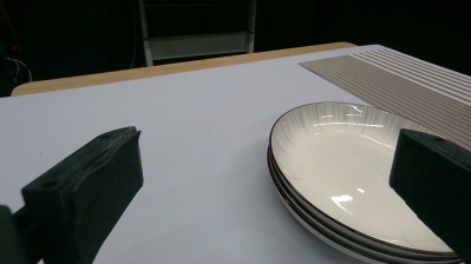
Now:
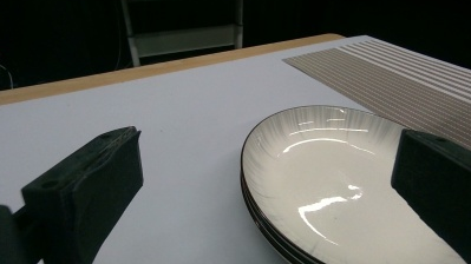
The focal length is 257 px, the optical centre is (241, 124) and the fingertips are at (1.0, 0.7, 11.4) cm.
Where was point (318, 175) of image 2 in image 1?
[338, 162]
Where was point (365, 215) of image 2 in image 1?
[383, 197]
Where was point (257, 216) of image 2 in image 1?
[288, 193]
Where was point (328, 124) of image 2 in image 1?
[346, 119]
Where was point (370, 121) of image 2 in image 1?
[385, 118]
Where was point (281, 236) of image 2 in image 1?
[311, 206]
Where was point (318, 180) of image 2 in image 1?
[338, 167]
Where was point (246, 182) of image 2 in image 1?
[275, 163]
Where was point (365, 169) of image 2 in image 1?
[381, 159]
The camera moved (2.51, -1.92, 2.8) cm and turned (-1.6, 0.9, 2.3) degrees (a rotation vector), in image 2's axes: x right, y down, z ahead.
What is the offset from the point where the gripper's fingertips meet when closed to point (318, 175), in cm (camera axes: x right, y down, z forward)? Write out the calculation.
Match in image 1: (338, 162)
Lens distortion: small
With the camera's turn undone = (338, 162) rotated by (1.6, -0.9, -2.3) degrees = (334, 151)
Disparity in y = 151 - 175 = -24 px
Pixels from centre = 151 - 124 = 27 px
Depth = (focal length × move down - pixels from centre × move ahead) / disparity = (257 × (-1.92) - 27 × 2.8) / (-24) = (-493.44 - 75.6) / (-24) = -569.04 / (-24) = 23.7 cm
Right of the camera = (x - centre x) × depth / focal length = (318 - 241) × 23.7 / 257 = 7.1 cm
Down from the camera = (y - centre y) × depth / focal length = (175 - 124) × 23.7 / 257 = 4.7 cm
From the fingertips = (right, down, depth) - fingertips = (7.1, 4.7, 23.7) - (1.0, 0.7, 11.4) = (6.1, 4.0, 12.3) cm
Would the fingertips close on that exact spot? no
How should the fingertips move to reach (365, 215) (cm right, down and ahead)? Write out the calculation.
Match in image 1: (383, 197)
Lens distortion: small
With the camera's turn undone = (383, 197) rotated by (1.6, -0.9, -2.3) degrees = (379, 183)
Disparity in y = 183 - 215 = -32 px
Pixels from centre = 183 - 124 = 59 px
Depth = (focal length × move down - pixels from centre × move ahead) / disparity = (257 × (-1.92) - 59 × 2.8) / (-32) = (-493.44 - 165.2) / (-32) = -658.64 / (-32) = 20.6 cm
Right of the camera = (x - centre x) × depth / focal length = (365 - 241) × 20.6 / 257 = 9.9 cm
Down from the camera = (y - centre y) × depth / focal length = (215 - 124) × 20.6 / 257 = 7.3 cm
From the fingertips = (right, down, depth) - fingertips = (9.9, 7.3, 20.6) - (1.0, 0.7, 11.4) = (8.9, 6.6, 9.2) cm
Would the fingertips close on that exact spot? no
